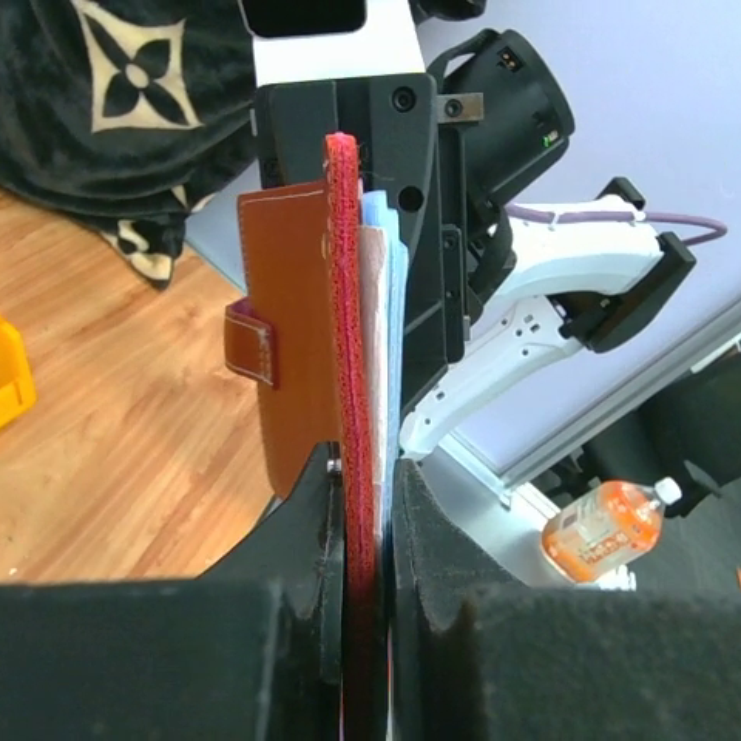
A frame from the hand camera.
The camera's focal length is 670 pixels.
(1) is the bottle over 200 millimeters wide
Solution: no
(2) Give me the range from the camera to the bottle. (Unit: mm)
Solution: about 903 millimeters
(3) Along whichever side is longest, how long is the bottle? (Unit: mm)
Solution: about 205 millimeters
